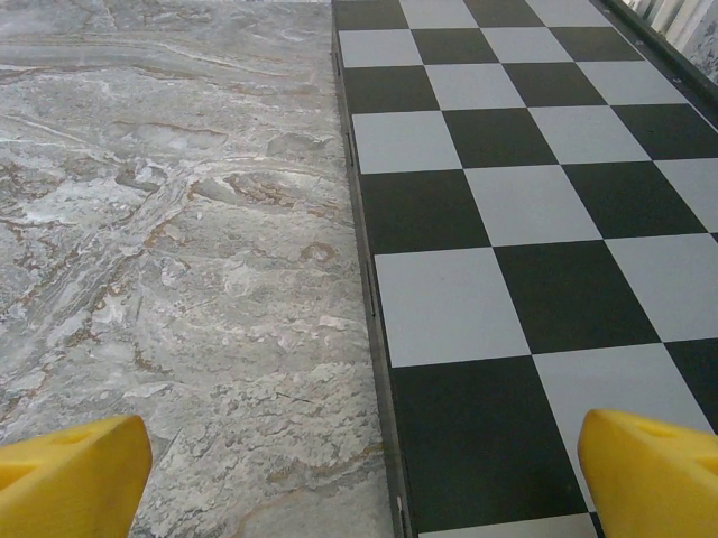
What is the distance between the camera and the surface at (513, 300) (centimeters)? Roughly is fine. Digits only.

12

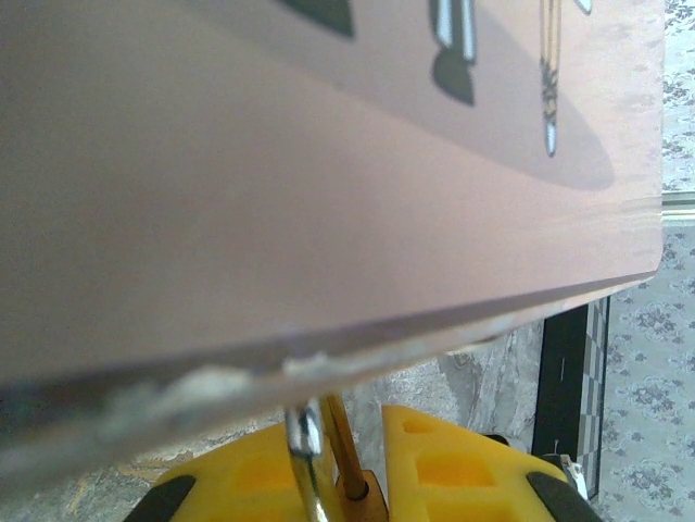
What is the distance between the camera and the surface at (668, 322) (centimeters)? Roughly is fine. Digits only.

61

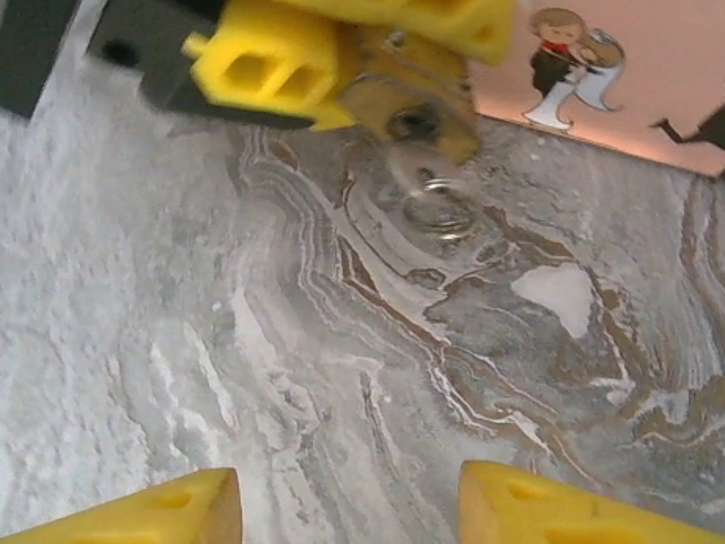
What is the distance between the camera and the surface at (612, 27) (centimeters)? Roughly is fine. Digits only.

14

